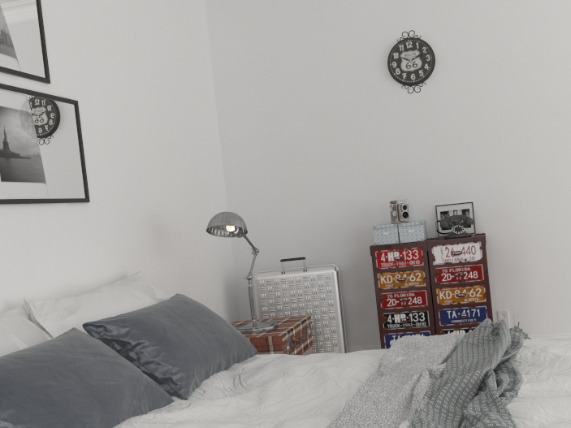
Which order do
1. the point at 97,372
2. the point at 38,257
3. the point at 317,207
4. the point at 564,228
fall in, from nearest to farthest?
the point at 97,372
the point at 38,257
the point at 564,228
the point at 317,207

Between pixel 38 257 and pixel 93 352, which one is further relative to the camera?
pixel 38 257

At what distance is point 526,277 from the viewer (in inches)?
187

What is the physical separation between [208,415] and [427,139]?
2.99 meters

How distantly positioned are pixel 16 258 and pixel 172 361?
78cm

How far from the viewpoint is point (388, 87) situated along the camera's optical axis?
4.98 metres

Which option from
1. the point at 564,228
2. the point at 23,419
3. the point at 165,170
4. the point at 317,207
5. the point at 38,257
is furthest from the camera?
the point at 317,207

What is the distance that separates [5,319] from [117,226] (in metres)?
1.26

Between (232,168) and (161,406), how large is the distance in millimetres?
2959

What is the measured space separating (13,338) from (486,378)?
1.58m

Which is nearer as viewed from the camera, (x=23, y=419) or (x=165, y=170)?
(x=23, y=419)

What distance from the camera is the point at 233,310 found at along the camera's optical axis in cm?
523

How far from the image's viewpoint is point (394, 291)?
4726 mm

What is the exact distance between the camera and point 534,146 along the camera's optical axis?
15.5 feet

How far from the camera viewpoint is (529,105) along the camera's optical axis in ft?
15.5

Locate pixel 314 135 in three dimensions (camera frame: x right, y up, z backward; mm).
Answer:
(210, 559, -5137)

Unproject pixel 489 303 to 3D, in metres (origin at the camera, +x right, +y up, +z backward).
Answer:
(1.31, -0.58, -4.56)

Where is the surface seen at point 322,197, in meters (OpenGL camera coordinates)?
(0.27, 0.12, -5.13)

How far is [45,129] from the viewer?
327 centimetres

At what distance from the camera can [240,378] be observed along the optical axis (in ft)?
9.81

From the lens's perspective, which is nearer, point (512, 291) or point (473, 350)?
point (473, 350)

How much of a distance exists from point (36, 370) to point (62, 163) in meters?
1.40

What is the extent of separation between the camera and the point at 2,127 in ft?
9.80
